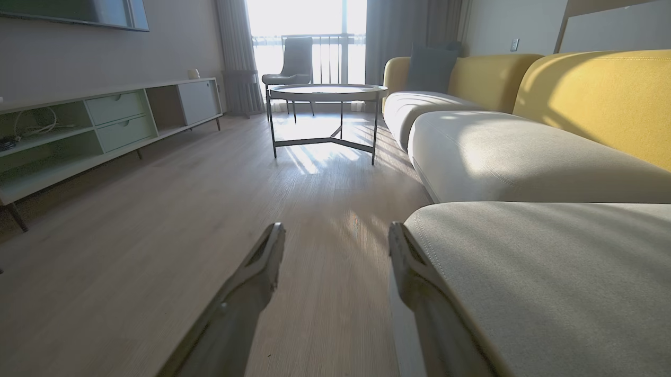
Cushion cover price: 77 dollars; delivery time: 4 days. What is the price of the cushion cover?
77 dollars

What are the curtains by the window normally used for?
They are used to block light and give privacy.

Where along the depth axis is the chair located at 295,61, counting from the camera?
It's 11.3 ft away.

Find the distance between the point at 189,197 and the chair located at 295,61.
It comes to 8.9 ft.

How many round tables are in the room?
One

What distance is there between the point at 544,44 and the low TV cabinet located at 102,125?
Roughly 9.4 ft.

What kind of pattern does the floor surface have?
Wood grain

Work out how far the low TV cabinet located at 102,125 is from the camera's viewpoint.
I'd estimate 4.8 ft.

